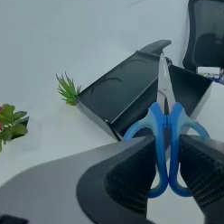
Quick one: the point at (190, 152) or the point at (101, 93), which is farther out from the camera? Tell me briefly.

The point at (101, 93) is the farther one.

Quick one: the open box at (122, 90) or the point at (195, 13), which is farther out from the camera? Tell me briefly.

The point at (195, 13) is the farther one.

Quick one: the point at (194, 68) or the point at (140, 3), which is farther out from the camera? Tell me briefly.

The point at (194, 68) is the farther one.

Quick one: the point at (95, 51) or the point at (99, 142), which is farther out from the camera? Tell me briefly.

The point at (95, 51) is the farther one.

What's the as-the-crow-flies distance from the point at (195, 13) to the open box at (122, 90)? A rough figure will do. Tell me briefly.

86 cm or so.

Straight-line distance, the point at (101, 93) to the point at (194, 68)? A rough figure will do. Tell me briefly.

The distance is about 81 cm.

